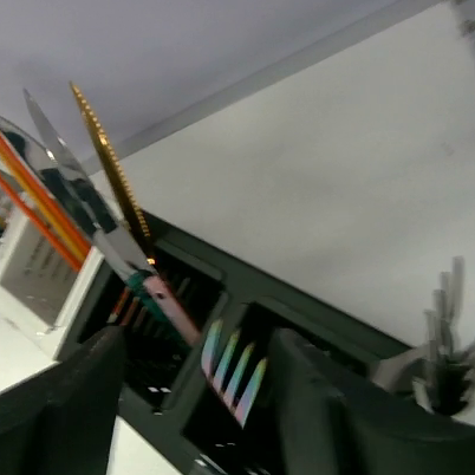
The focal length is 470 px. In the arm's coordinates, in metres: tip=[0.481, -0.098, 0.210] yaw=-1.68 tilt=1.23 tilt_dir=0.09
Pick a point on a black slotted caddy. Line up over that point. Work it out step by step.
Black slotted caddy: at (294, 300)
Where the gripper would land: (348, 384)
Gap right in the image: about 0.009 m, ignoring height (the point only appears left of the landing spot because of the viewpoint)
Gap up in the image: about 0.029 m
Image right, in the arm's axes = (cos(yaw), sin(yaw)) = (cos(-1.68), sin(-1.68)) = (-0.109, -0.994)
Image up, in the arm's axes = (-sin(yaw), cos(yaw)) = (0.994, -0.109)
Move = gap right * image right + gap up * image up = 0.009 * (-0.109, -0.994) + 0.029 * (0.994, -0.109) = (0.028, -0.012) m
New position = tip + move = (0.481, -0.098) + (0.028, -0.012) = (0.509, -0.110) m
Length of the move = sqrt(0.028^2 + (-0.012)^2) = 0.030 m
Already lined up (within 0.02 m)? 0.030 >= 0.02, so no
